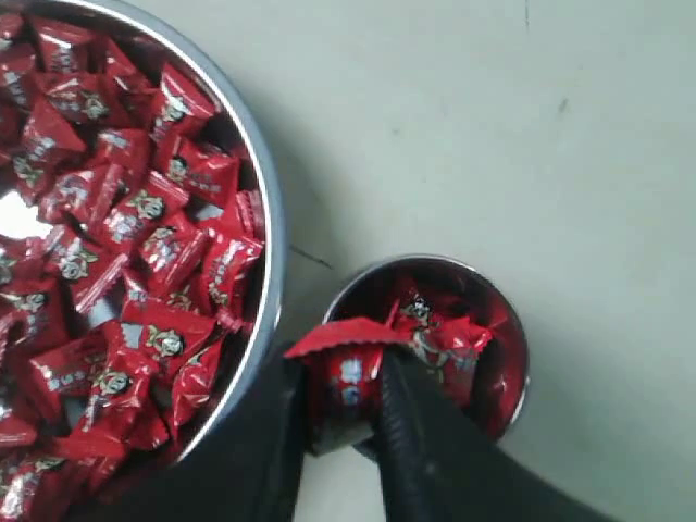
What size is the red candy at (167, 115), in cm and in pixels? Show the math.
Physical span: about 3.0 cm
Edges: (151, 135), (193, 85)
Span in pixels = sqrt((193 - 151)^2 + (135 - 85)^2) = 65 px
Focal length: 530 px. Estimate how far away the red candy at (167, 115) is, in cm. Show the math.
Distance from the camera = focal length * physical span / span in pixels = 530 * 3.0 / 65 = 24.5 cm
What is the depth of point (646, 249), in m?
0.251
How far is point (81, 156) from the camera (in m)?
0.238
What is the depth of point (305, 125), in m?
0.259
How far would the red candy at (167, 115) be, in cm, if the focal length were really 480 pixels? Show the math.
Distance from the camera = focal length * physical span / span in pixels = 480 * 3.0 / 65 = 22.2 cm
